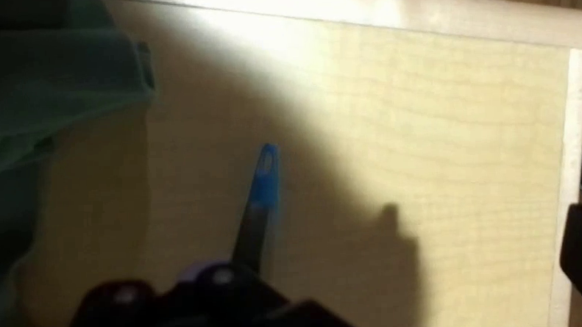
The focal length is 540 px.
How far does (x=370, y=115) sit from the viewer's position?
0.273 meters

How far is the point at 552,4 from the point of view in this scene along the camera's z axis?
1.185 meters

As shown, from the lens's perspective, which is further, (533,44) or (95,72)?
(533,44)

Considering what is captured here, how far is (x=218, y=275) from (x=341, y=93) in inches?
6.80

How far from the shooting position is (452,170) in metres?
0.287

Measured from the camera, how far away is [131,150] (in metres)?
0.245

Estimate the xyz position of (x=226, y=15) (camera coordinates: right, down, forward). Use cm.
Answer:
(-3.0, -6.9, 25.2)

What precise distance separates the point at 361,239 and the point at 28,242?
15.3cm

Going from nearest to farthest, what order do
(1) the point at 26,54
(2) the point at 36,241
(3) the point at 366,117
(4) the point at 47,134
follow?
(1) the point at 26,54 → (4) the point at 47,134 → (2) the point at 36,241 → (3) the point at 366,117

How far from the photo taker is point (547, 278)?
1.019ft

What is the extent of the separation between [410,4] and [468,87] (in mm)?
54

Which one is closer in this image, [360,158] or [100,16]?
[100,16]

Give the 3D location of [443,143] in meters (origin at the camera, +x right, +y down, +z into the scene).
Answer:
(0.081, -0.011, 0.284)

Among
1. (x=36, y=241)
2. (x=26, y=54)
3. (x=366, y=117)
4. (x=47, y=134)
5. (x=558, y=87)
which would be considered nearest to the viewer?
(x=26, y=54)

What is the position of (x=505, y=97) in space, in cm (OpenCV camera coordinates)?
(11.8, -3.6, 29.1)

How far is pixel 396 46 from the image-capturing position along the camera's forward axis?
0.273 meters

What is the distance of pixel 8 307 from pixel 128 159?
75 millimetres

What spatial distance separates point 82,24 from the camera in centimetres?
21.1

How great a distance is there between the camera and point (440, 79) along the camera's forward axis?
0.921 ft

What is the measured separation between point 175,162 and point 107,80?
0.217 ft

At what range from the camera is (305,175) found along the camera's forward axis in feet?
0.876

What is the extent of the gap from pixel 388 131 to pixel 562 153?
0.112 m

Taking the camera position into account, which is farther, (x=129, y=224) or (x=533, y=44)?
(x=533, y=44)
